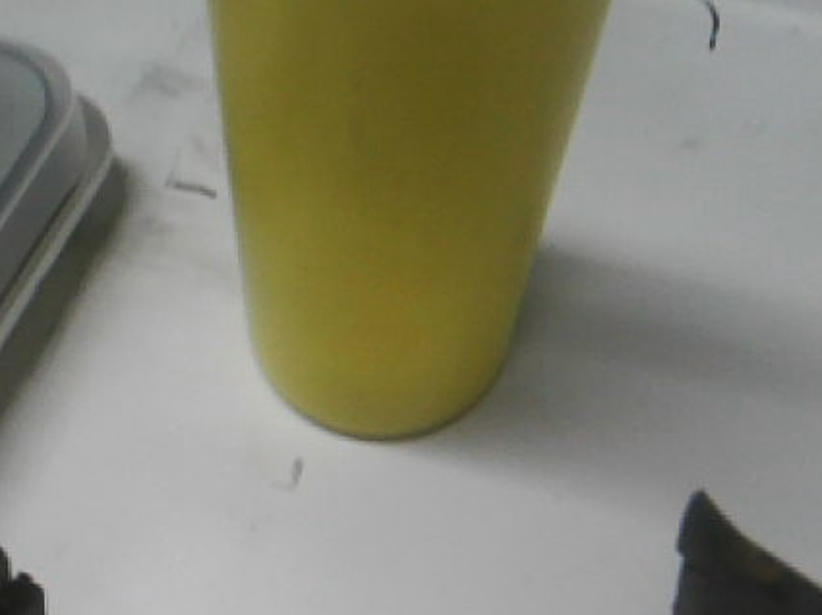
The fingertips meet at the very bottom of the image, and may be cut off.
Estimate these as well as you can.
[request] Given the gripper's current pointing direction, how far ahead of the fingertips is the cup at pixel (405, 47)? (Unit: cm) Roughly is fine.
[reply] 3 centimetres
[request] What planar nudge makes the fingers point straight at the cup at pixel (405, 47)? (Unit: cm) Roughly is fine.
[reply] Right: 1 centimetre, then up: 6 centimetres
